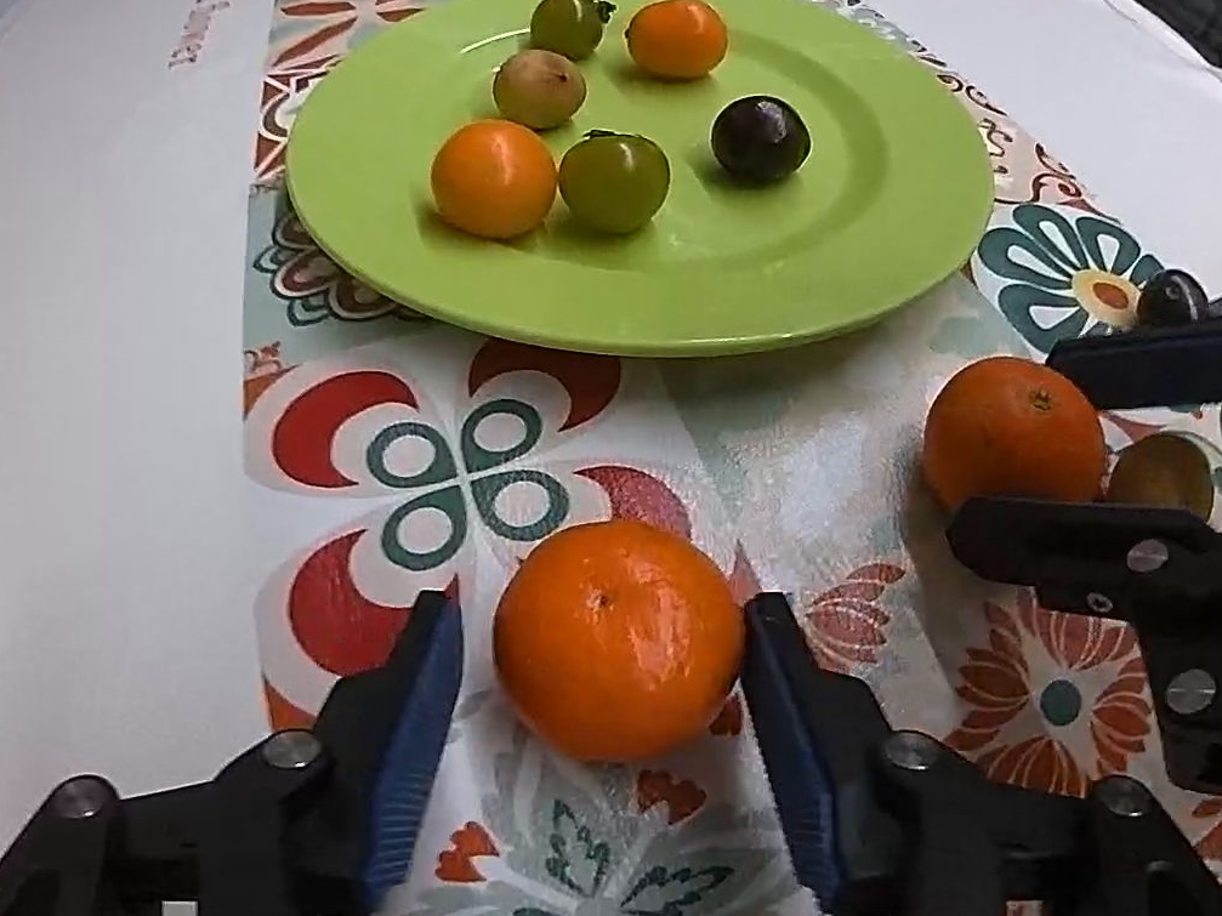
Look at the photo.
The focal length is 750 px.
For the green plate at pixel <887, 206> to end up at the large orange at pixel <618, 627>, does it shift right or left?
=> left
Is the large orange at pixel <618, 627> narrower than 2cm or not?
=> No.
which direction in depth does the green plate at pixel <887, 206> travel to get to the large orange at pixel <618, 627>: farther from the camera or closer to it?
=> closer
With respect to the picture, does the green plate at pixel <887, 206> head down or up to reach the large orange at pixel <618, 627>?
=> down
